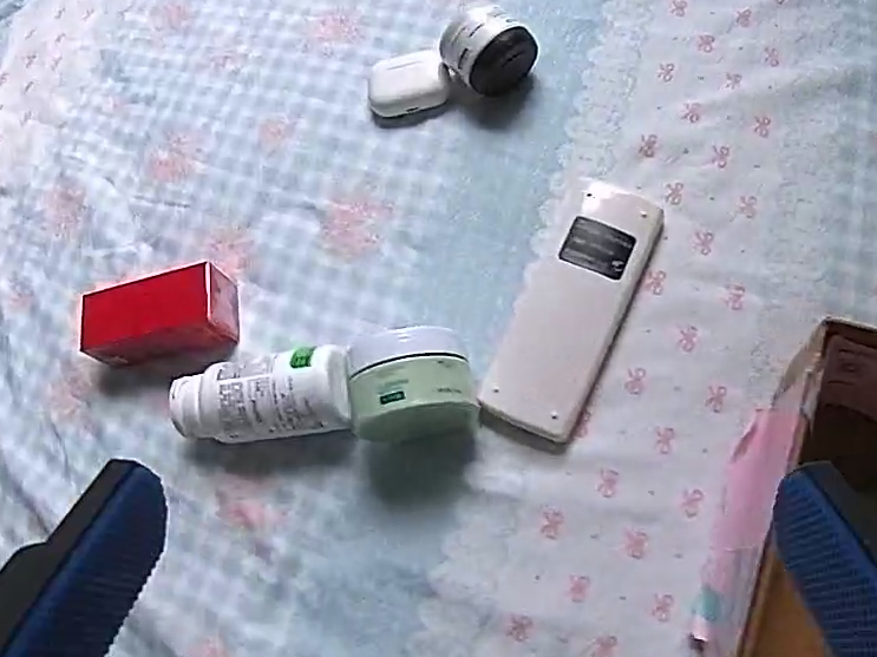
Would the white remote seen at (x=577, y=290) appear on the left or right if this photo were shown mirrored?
Left
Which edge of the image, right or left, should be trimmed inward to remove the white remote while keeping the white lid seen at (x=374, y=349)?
Right
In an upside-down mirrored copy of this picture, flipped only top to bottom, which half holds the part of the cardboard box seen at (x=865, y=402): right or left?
Right
